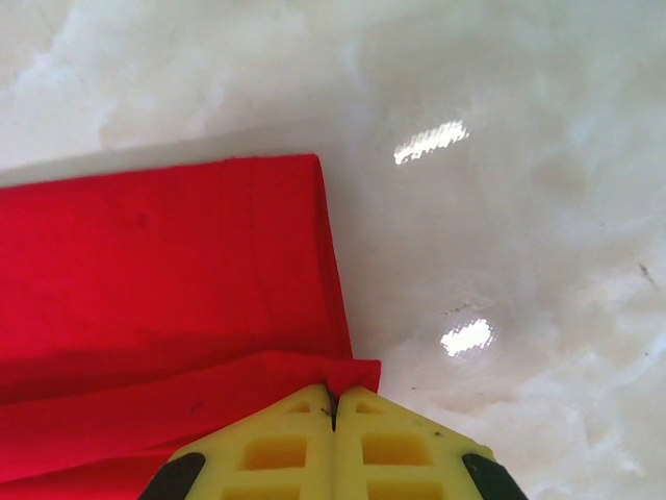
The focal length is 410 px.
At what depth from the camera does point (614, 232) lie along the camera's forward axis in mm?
103

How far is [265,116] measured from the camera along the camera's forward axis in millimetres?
97

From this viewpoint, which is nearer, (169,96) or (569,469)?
(169,96)

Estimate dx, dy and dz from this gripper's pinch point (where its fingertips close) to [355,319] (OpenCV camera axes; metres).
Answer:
(0.005, -0.018, 0.014)

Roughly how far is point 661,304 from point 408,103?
0.085m

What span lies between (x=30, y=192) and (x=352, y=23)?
88 mm

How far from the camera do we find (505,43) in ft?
0.308

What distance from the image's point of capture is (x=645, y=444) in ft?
0.379

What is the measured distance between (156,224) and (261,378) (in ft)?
0.154

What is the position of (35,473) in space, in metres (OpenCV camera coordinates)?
(-0.083, 0.061, 0.113)

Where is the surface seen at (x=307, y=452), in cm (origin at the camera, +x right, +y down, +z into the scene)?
(-0.4, 3.1, 6.5)

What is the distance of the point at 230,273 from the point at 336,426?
0.157 feet

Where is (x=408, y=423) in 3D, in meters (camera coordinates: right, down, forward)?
(0.014, 0.030, 0.073)

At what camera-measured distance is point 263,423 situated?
0.242 ft

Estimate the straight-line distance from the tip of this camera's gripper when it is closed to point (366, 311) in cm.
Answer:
2.6

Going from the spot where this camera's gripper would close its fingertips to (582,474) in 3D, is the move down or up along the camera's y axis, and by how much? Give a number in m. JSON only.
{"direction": "down", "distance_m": 0.029}

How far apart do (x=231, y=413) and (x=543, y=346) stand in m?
0.085

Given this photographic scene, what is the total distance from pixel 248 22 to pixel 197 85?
0.019 m

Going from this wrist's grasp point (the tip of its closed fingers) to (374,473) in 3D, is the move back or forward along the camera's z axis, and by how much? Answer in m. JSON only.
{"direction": "back", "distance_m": 0.035}

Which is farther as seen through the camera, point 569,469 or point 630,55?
point 569,469

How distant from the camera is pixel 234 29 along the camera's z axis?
9.3cm

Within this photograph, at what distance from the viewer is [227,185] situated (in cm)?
9.9

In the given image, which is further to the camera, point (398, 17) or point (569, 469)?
point (569, 469)

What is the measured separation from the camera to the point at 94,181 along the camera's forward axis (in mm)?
99

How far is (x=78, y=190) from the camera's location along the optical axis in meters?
0.100
